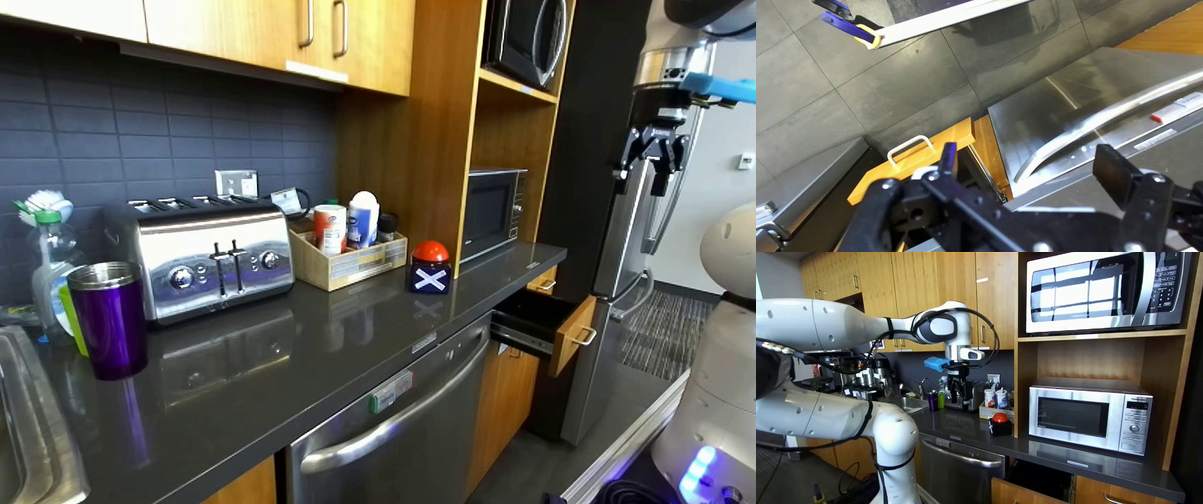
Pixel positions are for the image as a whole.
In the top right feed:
<question>Estimate depth: point (876, 160).</question>
<answer>130.7 cm</answer>
<question>What's the camera depth reading for point (844, 212)?</question>
<answer>93.9 cm</answer>
<question>Could you figure out which of point (1040, 36) and the pale rail near (951, 21) is farther away?</question>
<answer>Point (1040, 36)</answer>
<question>Measure how much further back point (997, 100) is relative to point (858, 23).</question>
<answer>82.1 cm</answer>
<question>Please report the distance between the lens and point (960, 189).</question>
<answer>10.0 cm</answer>
<question>Along the viewing direction, how far away is point (850, 95)?</question>
<answer>128.3 cm</answer>
